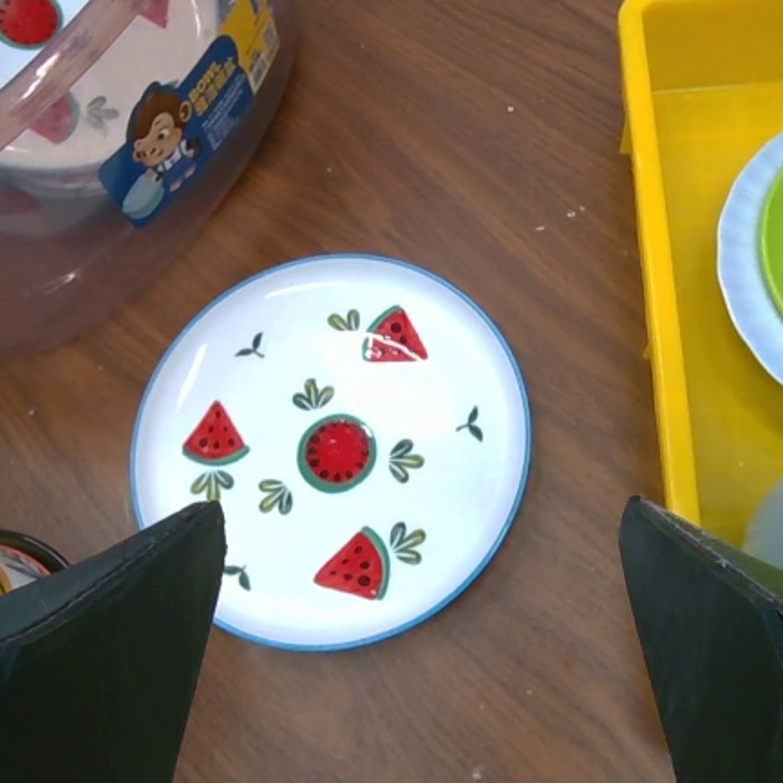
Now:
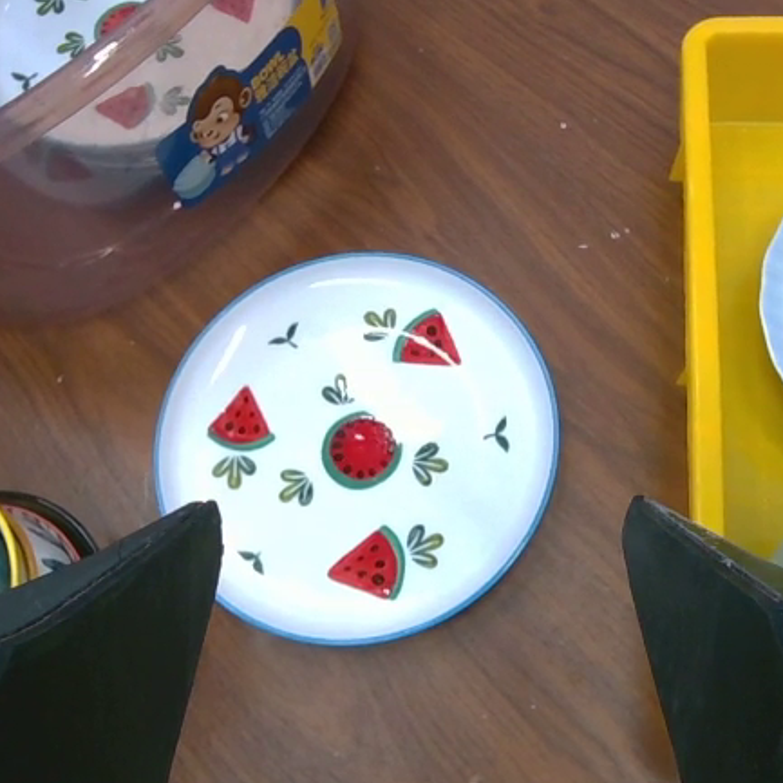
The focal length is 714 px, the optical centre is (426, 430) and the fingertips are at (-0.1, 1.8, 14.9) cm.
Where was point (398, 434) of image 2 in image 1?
[371, 434]
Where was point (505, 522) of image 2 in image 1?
[485, 512]
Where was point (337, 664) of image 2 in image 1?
[331, 669]
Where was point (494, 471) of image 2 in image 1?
[469, 461]
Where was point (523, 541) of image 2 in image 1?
[504, 529]
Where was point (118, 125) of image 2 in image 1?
[57, 152]
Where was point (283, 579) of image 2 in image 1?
[269, 591]
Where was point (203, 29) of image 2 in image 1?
[130, 46]
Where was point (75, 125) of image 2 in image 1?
[14, 154]
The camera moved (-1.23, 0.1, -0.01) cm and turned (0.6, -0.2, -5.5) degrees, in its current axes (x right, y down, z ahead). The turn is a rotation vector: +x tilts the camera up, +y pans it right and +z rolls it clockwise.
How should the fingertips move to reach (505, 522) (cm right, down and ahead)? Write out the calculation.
Same point in image 1: (485, 512)
Lens distortion: small
Without the rotation = (485, 512) rotated by (-0.6, 0.2, 5.5) degrees = (479, 525)
Parallax in x = 479 - 505 = -26 px
Pixels from centre = 479 - 426 = 53 px
Depth = (focal length * move right - pixels from centre * move ahead) / parallax = (714 * (-1.23) - 53 * (-0.01)) / (-26) = (-878.22 - (-0.53)) / (-26) = -877.69 / (-26) = 33.8 cm
Right of the camera = (x - centre x) * depth / focal length = (505 - 426) * 33.8 / 714 = 3.7 cm
Down from the camera = (y - centre y) * depth / focal length = (522 - 430) * 33.8 / 714 = 4.4 cm
Offset = (right, down, depth) - fingertips = (3.7, 4.4, 33.8) - (-0.1, 1.8, 14.9) = (3.8, 2.6, 18.9) cm
Between the fingers? no
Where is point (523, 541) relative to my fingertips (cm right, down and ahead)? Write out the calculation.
Same point in image 1: (504, 529)
Lens distortion: small
Without the rotation = (504, 529) rotated by (-0.6, 0.2, 5.5) degrees = (496, 544)
Parallax in x = 496 - 523 = -27 px
Pixels from centre = 496 - 426 = 70 px
Depth = (focal length * move right - pixels from centre * move ahead) / parallax = (714 * (-1.23) - 70 * (-0.01)) / (-27) = (-878.22 - (-0.7)) / (-27) = -877.52 / (-27) = 32.5 cm
Right of the camera = (x - centre x) * depth / focal length = (523 - 426) * 32.5 / 714 = 4.4 cm
Down from the camera = (y - centre y) * depth / focal length = (541 - 430) * 32.5 / 714 = 5.1 cm
Offset = (right, down, depth) - fingertips = (4.4, 5.1, 32.5) - (-0.1, 1.8, 14.9) = (4.5, 3.3, 17.6) cm
Between the fingers? no
